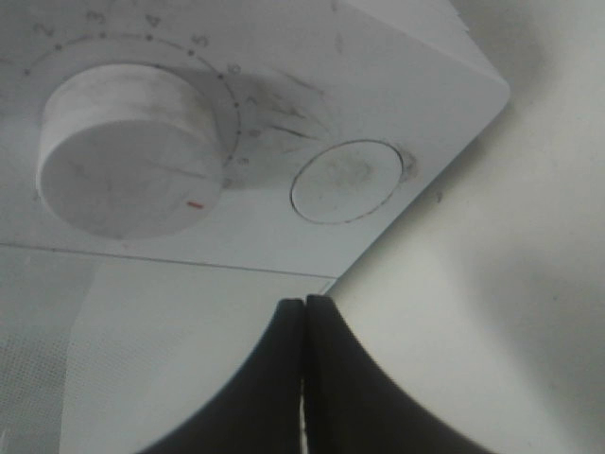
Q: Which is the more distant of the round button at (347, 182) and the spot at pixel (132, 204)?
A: That would be the round button at (347, 182).
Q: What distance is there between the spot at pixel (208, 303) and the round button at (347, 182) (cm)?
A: They're about 7.2 cm apart.
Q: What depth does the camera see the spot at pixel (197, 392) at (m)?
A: Approximately 0.234 m.
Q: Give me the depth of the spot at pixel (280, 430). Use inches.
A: Depth: 2.5 in.
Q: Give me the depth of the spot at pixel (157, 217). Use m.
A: That's 0.109 m.
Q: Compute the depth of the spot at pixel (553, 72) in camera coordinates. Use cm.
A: I'd say 14.7 cm.
